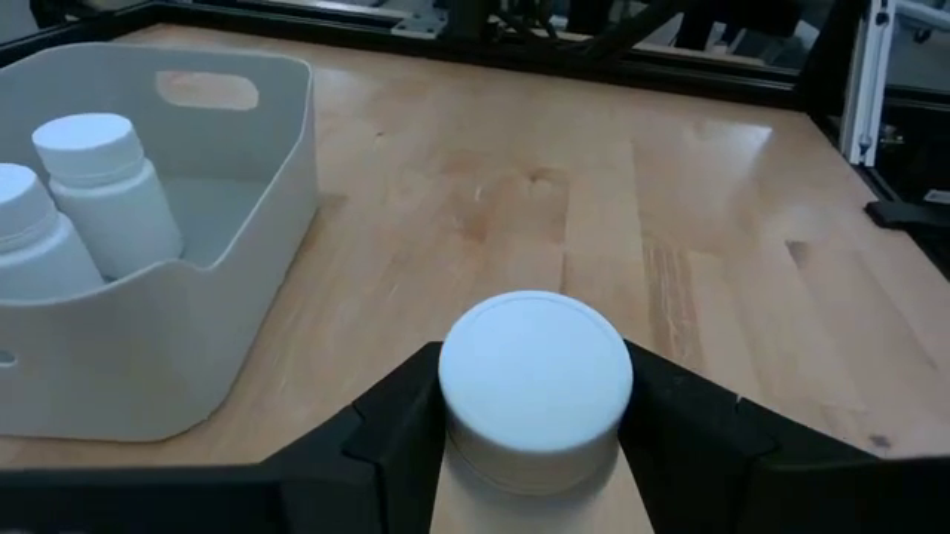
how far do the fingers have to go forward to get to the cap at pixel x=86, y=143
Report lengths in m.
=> 0.104 m.
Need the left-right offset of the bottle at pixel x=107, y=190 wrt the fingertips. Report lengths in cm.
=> Left: 16.8 cm.
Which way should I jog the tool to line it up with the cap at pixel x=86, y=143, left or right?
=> Left.
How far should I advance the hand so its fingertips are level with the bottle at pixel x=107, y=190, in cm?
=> 10.4 cm.
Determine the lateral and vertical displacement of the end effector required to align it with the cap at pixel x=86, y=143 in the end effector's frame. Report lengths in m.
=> Left: 0.171 m, up: 0.039 m.
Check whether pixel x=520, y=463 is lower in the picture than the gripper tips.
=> Yes.
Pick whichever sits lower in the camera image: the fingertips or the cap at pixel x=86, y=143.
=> The fingertips.
